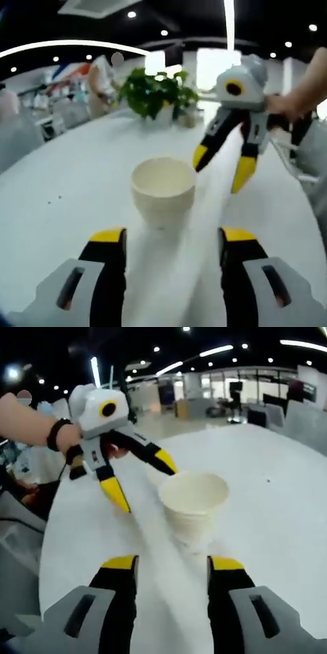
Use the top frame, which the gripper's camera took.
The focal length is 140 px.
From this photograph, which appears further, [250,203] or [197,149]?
[250,203]

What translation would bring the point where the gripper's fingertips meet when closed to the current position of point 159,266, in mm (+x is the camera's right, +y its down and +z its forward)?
(-9, 86, 41)

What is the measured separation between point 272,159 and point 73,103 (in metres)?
2.747

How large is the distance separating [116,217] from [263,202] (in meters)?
0.298

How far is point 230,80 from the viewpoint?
0.162 m

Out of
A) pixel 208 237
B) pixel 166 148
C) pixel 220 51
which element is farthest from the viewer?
pixel 220 51

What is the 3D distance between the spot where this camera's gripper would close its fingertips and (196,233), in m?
0.114

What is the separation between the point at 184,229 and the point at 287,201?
0.250 m

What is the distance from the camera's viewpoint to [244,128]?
218 mm

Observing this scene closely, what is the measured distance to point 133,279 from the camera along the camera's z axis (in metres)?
0.145

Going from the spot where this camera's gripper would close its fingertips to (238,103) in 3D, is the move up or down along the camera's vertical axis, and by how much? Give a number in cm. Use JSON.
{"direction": "up", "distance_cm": 14.5}

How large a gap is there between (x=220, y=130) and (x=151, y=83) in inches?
16.69

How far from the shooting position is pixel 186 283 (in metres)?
0.138

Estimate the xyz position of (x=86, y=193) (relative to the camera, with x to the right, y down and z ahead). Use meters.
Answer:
(-0.178, 0.069, 0.298)

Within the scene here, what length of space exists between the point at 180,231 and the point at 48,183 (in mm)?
391

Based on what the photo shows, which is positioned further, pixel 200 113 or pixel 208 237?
pixel 200 113

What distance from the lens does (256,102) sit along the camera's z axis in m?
0.163

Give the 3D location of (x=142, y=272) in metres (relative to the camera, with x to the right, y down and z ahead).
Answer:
(-0.031, 0.147, 0.155)

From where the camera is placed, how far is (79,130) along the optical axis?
30.97 inches

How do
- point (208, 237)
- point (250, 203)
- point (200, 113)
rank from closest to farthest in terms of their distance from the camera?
point (208, 237)
point (250, 203)
point (200, 113)

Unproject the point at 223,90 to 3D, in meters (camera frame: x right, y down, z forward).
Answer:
(0.087, -0.108, 0.180)

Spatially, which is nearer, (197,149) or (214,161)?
(197,149)

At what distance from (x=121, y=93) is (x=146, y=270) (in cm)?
67.6

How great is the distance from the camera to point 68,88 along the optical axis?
360.4 cm

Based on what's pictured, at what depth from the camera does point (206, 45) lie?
3731mm

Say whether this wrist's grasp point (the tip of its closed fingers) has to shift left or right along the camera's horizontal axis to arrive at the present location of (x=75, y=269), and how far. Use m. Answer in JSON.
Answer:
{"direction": "left", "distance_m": 0.047}

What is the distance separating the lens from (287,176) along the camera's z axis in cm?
30.9
